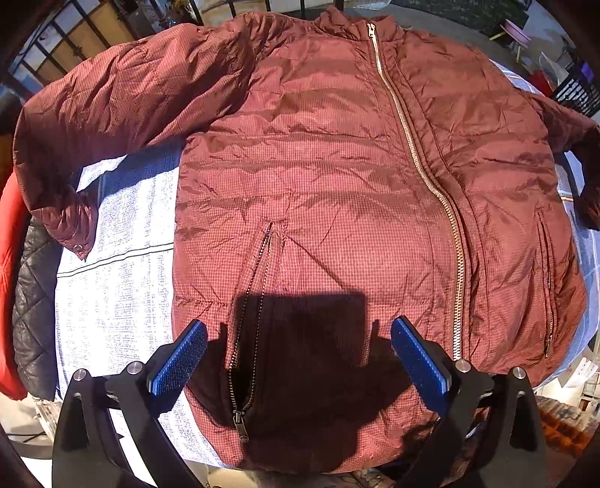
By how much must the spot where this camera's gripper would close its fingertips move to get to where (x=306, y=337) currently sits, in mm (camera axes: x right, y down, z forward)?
(5, 22, 18)

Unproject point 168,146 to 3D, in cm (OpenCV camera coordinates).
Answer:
(-17.0, -13.7, 24.3)

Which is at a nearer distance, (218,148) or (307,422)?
(307,422)

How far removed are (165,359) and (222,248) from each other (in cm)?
10.7

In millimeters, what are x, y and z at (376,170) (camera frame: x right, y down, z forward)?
(66, -71, 183)

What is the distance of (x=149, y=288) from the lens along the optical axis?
207 mm

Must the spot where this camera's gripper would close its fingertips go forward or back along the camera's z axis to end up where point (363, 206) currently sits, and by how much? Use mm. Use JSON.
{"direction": "forward", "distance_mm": 32}

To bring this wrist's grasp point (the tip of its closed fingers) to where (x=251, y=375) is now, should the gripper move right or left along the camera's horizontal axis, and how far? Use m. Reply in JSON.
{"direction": "left", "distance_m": 0.033}

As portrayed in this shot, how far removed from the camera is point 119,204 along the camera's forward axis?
0.233 m

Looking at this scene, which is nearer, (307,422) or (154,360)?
(154,360)

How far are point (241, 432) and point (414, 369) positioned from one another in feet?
0.436

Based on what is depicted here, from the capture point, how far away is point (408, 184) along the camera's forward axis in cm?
17.7

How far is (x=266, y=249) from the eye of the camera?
16.8cm

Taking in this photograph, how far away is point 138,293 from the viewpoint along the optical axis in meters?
0.207

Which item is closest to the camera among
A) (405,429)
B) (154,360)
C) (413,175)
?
(154,360)

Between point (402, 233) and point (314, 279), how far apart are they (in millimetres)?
70

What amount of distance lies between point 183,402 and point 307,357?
15.0cm

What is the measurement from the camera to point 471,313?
0.474 feet

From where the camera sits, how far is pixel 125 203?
0.232m

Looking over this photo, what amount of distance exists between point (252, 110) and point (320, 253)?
0.179 metres

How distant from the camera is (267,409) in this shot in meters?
0.136

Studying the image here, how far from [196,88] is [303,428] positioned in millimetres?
315

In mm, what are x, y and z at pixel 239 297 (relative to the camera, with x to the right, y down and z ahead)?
(-41, 31, 155)

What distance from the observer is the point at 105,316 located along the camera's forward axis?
8.05 inches

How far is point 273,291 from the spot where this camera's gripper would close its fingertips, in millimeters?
33

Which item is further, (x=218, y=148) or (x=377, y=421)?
(x=218, y=148)

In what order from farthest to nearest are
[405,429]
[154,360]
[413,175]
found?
[413,175]
[405,429]
[154,360]
